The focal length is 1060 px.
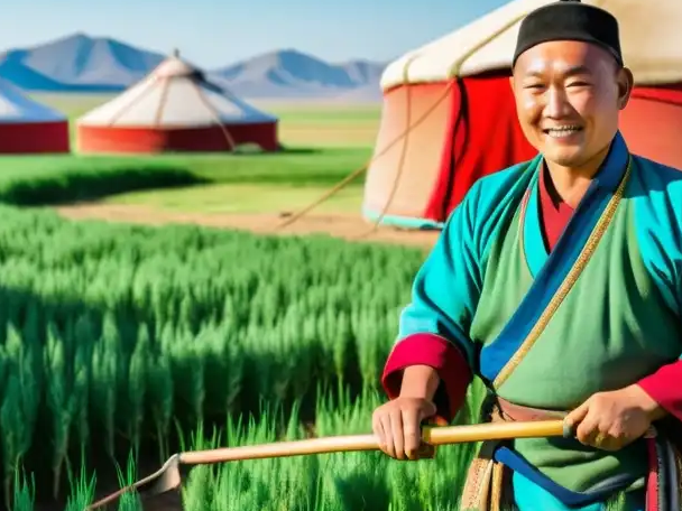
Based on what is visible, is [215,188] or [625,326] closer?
[625,326]

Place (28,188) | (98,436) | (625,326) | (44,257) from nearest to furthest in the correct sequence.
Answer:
(625,326), (98,436), (44,257), (28,188)

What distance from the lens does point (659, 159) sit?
835 centimetres

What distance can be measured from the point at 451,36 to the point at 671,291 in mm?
8452

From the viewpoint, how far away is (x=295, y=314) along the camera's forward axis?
4282 mm

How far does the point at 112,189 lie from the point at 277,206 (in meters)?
4.38

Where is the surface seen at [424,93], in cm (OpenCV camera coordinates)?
(77, -150, 976)

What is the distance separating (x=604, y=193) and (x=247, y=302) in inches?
137

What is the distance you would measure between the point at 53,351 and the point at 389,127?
732cm

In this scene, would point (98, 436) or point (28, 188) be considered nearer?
point (98, 436)

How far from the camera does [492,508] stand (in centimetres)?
179

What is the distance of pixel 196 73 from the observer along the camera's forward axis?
79.2ft

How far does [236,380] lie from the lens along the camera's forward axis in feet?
11.9

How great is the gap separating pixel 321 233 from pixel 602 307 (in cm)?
655

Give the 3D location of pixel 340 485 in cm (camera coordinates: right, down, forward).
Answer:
(0, 44, 206)

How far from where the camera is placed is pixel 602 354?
1.68 meters

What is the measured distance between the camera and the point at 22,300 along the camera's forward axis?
16.3 feet

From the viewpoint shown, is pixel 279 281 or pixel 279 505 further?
pixel 279 281

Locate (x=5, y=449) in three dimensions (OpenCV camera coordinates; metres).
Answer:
(-0.88, 0.51, 2.92)

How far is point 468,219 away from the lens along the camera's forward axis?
1.88 meters

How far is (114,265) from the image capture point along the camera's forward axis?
241 inches

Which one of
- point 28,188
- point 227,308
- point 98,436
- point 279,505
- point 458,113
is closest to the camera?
point 279,505

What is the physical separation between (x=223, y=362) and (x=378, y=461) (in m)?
1.48
